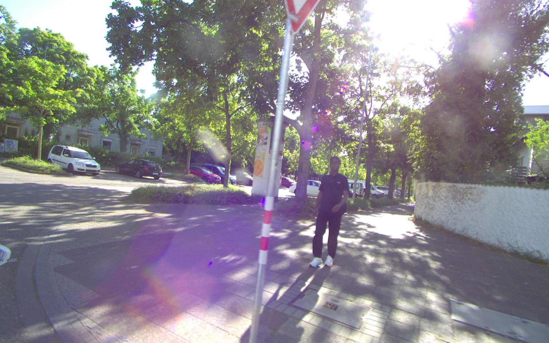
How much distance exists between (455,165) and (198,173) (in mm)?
23153

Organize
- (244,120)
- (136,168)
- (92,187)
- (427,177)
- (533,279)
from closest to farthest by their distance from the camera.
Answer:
(533,279) → (92,187) → (427,177) → (244,120) → (136,168)

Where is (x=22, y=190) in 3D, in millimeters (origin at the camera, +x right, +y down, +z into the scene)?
(-8036, 347, 8957)

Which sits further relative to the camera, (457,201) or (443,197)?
(443,197)

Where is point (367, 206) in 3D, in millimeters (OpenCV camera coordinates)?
(5281, 1537, 16266)

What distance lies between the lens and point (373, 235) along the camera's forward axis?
734 centimetres

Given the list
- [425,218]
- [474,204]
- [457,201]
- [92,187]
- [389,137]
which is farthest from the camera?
[389,137]

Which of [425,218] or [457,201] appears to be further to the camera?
[425,218]

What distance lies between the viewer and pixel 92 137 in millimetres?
36146

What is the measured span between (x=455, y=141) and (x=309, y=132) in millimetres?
5506

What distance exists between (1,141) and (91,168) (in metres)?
10.9

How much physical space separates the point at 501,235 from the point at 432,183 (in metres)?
5.75

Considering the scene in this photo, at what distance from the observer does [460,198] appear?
8.72 meters

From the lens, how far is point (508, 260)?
6174 millimetres

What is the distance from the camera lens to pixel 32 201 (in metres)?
7.58

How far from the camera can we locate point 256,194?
13.9 metres

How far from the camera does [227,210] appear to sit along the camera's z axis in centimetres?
910

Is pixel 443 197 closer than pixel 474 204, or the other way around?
pixel 474 204

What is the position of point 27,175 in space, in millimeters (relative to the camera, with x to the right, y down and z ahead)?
(-12767, -199, 14501)

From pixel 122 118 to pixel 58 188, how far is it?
16.7 m

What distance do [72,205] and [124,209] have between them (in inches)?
51.4

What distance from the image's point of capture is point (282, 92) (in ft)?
6.84

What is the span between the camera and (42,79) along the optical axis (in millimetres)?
16782
